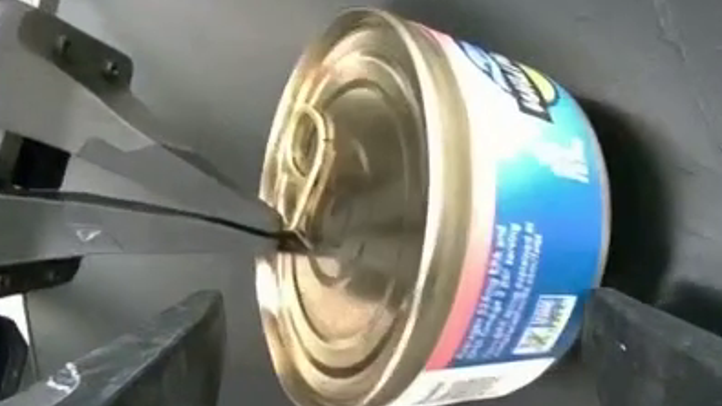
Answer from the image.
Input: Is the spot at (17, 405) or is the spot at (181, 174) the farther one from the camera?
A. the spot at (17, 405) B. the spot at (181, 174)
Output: B
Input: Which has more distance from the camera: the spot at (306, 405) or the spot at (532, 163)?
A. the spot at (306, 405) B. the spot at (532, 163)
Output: A
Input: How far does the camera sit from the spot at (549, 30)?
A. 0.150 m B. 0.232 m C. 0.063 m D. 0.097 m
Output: A
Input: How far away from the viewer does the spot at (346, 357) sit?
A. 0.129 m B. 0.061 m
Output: A
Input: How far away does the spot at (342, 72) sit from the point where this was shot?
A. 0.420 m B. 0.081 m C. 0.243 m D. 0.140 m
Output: D
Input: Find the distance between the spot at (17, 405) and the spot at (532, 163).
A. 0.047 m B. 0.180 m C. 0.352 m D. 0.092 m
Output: D
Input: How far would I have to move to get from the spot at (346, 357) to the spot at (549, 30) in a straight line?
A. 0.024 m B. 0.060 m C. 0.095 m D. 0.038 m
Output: C
